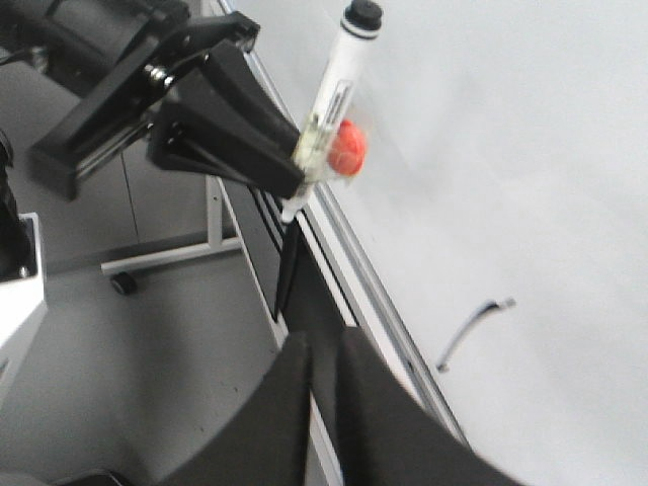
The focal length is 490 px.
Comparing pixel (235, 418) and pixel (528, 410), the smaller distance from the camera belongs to pixel (235, 418).
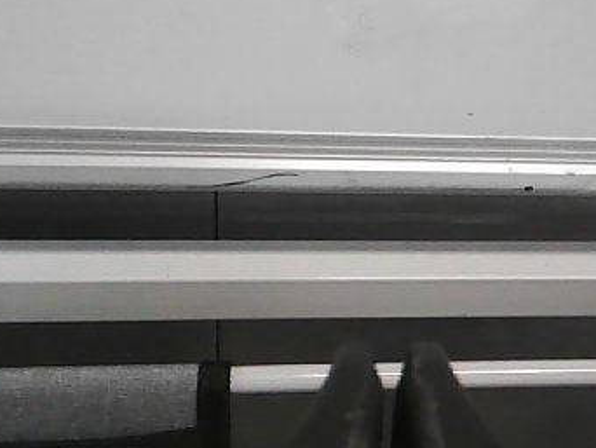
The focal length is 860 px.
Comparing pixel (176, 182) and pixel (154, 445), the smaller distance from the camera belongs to pixel (176, 182).
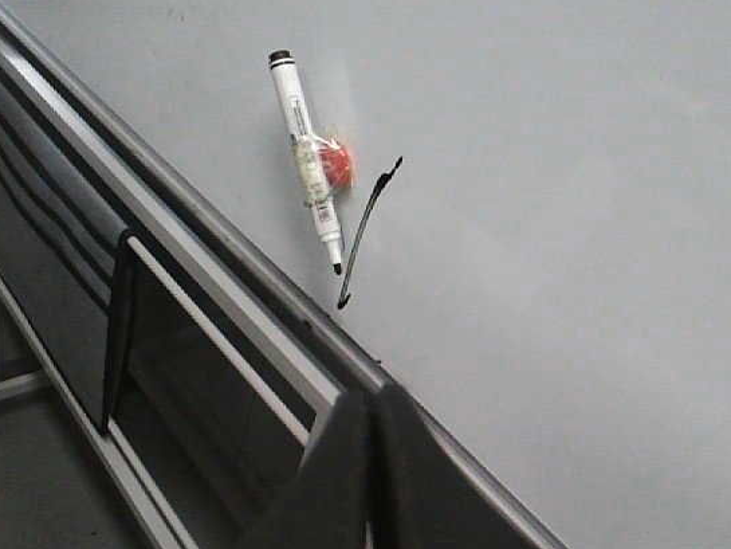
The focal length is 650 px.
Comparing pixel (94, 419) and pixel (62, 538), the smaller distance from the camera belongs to pixel (94, 419).
